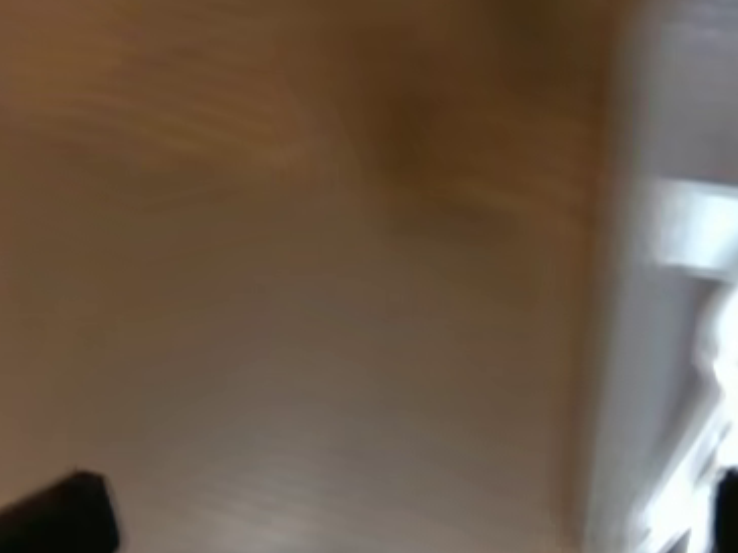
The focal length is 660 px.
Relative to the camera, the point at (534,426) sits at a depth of 33.9 centimeters.
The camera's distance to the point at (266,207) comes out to 35.1 centimeters.
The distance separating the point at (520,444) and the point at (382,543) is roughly 8.7 centimeters.
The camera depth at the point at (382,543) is 33.7 centimeters.
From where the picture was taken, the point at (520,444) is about 33.9 centimeters away.
